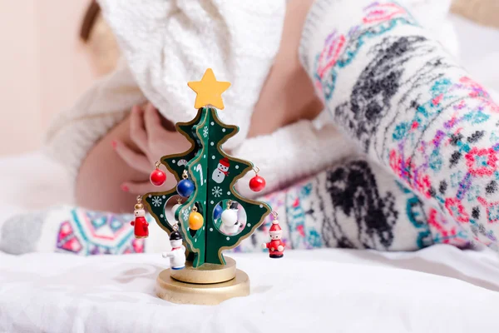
the wooden christmas tree ornament at (205,206) measured length ... 17.4 centimetres
line length the wooden tree stand at (203,284) to the santa claus figurine ornament at (275,240) ... 6.4 centimetres
the snowman figurine ornament at (175,250) grasp width ... 1.6 centimetres
the santa claus figurine ornament at (275,240) camera depth ... 59.7 centimetres
camera depth of the wooden tree stand ... 57.9 centimetres
breadth of the santa claus figurine ornament at (275,240) ... 1.5 centimetres
width of the wooden christmas tree ornament at (205,206) in scene ... 9.3 centimetres
the snowman figurine ornament at (175,250) long side ... 3.3 centimetres
